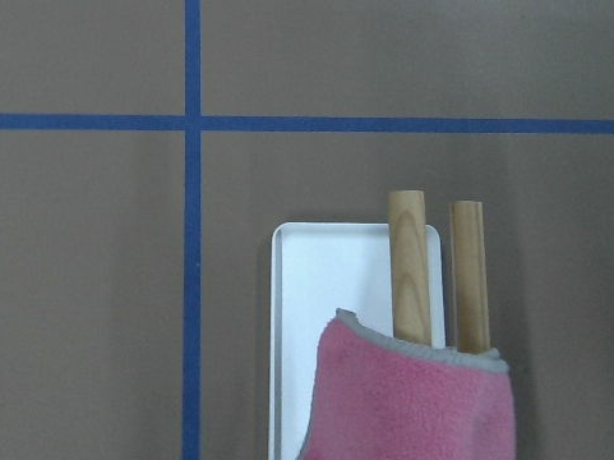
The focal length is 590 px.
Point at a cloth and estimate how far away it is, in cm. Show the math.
Location: (393, 399)
Endpoints: (314, 384), (509, 384)
Size in pixels = 509 − 314 = 195 px
True size ≈ 7.3 cm
Depth = focal length × true size / size in pixels = 590 × 7.3 / 195 = 22.1 cm
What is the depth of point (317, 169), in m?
0.378
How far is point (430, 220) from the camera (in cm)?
38.6
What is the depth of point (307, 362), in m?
0.350
